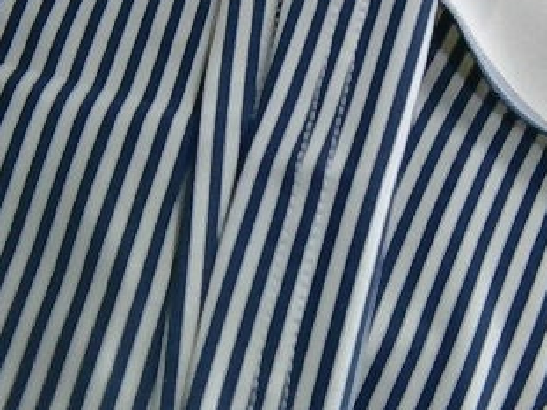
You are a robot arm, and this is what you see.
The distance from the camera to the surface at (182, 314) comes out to 175 millimeters.
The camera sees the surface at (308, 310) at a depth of 176 millimeters.
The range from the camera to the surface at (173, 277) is 179 millimeters.
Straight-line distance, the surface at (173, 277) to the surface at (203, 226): 13 millimeters.
